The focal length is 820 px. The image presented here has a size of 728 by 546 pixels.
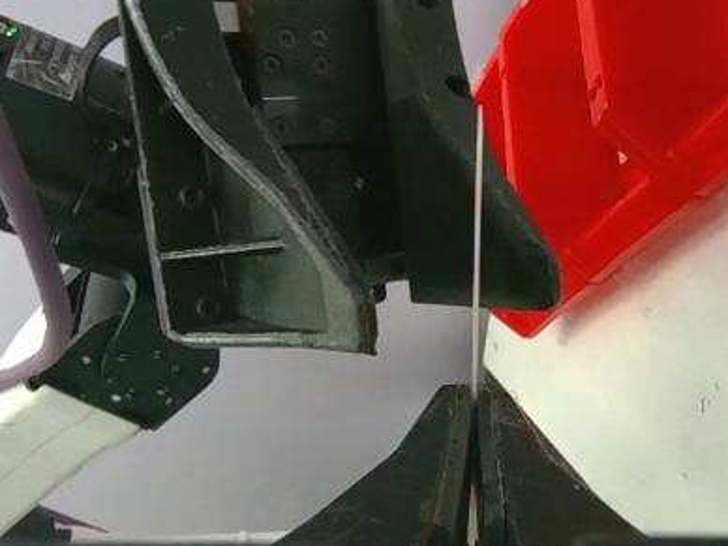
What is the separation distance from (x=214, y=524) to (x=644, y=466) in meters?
0.50

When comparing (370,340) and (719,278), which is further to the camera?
(719,278)

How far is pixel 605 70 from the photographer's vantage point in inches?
15.67

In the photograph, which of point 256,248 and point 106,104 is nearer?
point 256,248

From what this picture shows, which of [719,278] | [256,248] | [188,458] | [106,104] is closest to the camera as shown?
[256,248]

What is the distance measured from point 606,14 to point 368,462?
57.0 cm

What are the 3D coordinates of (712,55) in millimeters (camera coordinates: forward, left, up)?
(411, -183, 115)

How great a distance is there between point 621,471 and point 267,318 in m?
0.38

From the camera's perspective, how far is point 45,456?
1.295ft

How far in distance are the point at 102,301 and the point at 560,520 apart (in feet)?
0.95

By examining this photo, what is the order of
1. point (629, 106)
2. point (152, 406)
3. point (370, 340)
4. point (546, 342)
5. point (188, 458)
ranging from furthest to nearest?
1. point (188, 458)
2. point (546, 342)
3. point (629, 106)
4. point (152, 406)
5. point (370, 340)

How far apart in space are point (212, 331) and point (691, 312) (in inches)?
12.51

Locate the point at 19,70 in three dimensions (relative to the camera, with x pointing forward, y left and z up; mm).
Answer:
(291, 112, 67)

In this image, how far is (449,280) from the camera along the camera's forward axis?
0.743 ft

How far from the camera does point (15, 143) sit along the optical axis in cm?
29.4

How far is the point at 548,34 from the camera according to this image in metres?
0.54

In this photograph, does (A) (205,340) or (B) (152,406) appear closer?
(A) (205,340)

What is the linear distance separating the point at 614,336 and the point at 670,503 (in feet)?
0.40

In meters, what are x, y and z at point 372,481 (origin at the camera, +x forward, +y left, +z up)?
(0.096, -0.001, -0.024)

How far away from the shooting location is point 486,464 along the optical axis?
0.330 ft

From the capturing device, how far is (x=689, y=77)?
1.326 ft

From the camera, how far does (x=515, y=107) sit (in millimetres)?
537

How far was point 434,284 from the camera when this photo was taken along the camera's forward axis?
0.23 meters
